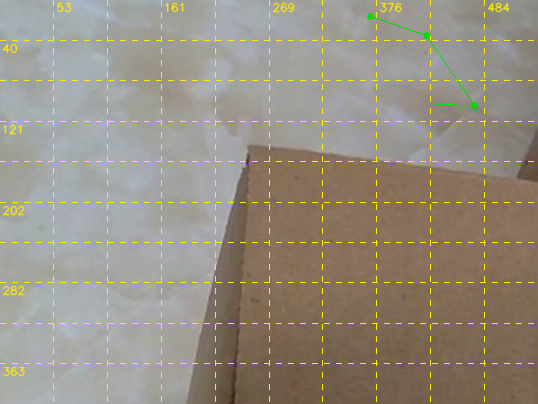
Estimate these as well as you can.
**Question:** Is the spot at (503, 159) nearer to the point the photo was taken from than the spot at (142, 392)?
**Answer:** No.

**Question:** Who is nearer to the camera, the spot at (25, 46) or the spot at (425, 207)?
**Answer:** The spot at (425, 207).

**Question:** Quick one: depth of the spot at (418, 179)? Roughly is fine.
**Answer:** 10cm.

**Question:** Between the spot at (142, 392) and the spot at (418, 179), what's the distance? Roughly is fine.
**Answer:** 16cm.

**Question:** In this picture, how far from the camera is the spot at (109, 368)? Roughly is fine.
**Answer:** 24cm.

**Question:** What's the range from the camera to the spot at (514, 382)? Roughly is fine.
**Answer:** 9cm.

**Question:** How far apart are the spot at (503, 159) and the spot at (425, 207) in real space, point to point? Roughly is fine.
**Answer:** 23cm.

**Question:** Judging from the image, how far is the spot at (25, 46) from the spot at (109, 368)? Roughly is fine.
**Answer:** 14cm.

